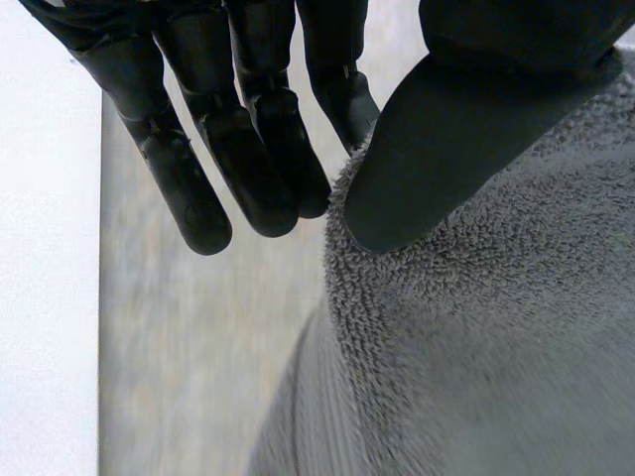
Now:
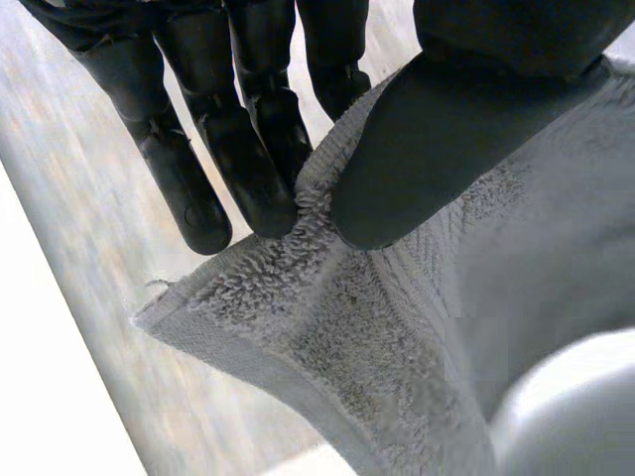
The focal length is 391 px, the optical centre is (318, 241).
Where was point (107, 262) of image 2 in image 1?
[147, 237]
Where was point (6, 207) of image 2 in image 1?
[87, 160]
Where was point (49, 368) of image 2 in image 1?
[59, 310]
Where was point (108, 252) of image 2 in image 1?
[151, 229]
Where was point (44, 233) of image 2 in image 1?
[107, 192]
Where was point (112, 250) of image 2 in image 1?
[155, 229]
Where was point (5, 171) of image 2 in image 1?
[100, 129]
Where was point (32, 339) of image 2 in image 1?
[57, 280]
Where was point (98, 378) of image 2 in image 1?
[96, 334]
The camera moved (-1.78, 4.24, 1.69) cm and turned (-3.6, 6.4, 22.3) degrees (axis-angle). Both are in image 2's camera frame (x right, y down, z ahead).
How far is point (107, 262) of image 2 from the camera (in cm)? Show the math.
Same point in image 1: (147, 237)
Lens distortion: small
Without the rotation = (147, 237) rotated by (3.6, -6.4, -22.3) degrees = (101, 290)
Shift in y = 290 − 262 = 28 px
Pixels from centre = 290 − 241 = 49 px
Depth = (focal length × move down − pixels from centre × move ahead) ÷ shift = (391 × 4.24 − 49 × 1.69) ÷ 28 = (1657.84 − 82.81) ÷ 28 = 1575.03 ÷ 28 = 56.3 cm
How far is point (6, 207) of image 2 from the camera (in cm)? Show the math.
Same point in image 1: (87, 160)
Lens distortion: small
Without the rotation = (87, 160) rotated by (3.6, -6.4, -22.3) degrees = (2, 239)
Shift in y = 239 − 207 = 32 px
Pixels from centre = 239 − 241 = -2 px
Depth = (focal length × move down − pixels from centre × move ahead) ÷ shift = (391 × 4.24 − (-2) × 1.69) ÷ 32 = (1657.84 − (-3.38)) ÷ 32 = 1661.22 ÷ 32 = 51.9 cm
